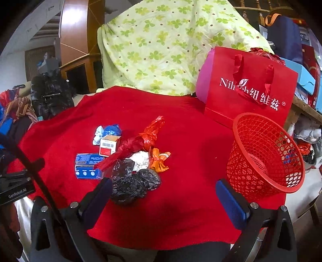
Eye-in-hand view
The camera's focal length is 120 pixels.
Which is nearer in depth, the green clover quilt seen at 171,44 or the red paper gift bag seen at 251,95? the red paper gift bag
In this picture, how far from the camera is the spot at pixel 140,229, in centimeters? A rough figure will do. about 19 cm
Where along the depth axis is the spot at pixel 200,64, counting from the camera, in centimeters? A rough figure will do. about 76 cm
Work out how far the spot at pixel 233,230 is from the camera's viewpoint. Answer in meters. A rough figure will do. about 0.17 m
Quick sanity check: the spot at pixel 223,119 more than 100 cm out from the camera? no
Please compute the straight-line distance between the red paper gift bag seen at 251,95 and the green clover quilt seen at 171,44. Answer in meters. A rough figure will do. about 0.87 m
